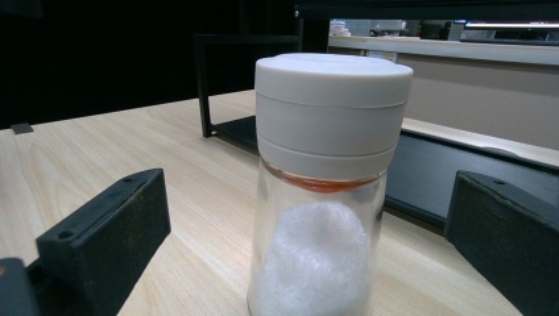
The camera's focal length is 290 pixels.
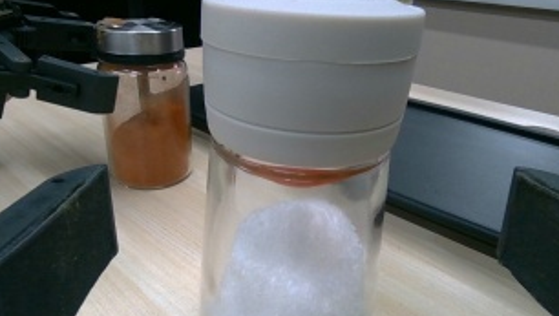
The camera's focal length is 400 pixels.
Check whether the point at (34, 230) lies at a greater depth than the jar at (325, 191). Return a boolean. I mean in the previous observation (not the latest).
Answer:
True
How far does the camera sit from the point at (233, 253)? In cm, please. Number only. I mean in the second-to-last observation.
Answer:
21.3
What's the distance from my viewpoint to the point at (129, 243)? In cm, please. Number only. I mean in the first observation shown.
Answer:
7.2
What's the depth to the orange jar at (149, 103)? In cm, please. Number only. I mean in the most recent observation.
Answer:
25.5
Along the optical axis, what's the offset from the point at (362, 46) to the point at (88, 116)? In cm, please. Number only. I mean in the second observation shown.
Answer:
31.3
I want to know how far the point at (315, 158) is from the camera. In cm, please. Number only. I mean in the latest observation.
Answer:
9.5
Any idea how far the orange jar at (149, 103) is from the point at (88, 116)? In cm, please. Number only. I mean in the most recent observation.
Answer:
17.9
